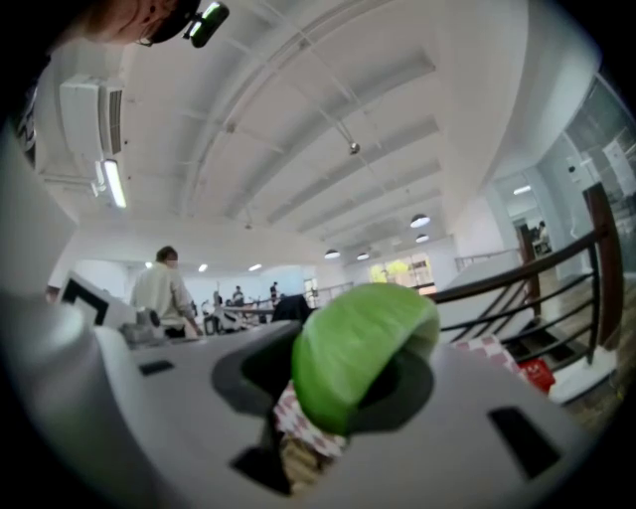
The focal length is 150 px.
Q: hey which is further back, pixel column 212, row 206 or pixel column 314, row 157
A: Pixel column 212, row 206.
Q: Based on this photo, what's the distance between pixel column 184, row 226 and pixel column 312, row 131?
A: Roughly 4.14 m.
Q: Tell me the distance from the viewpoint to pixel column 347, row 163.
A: Roughly 3.36 m.
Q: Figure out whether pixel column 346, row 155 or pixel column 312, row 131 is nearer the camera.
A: Pixel column 312, row 131.
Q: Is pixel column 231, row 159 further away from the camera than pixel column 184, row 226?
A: No.
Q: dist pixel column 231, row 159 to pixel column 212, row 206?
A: Roughly 1.77 m.
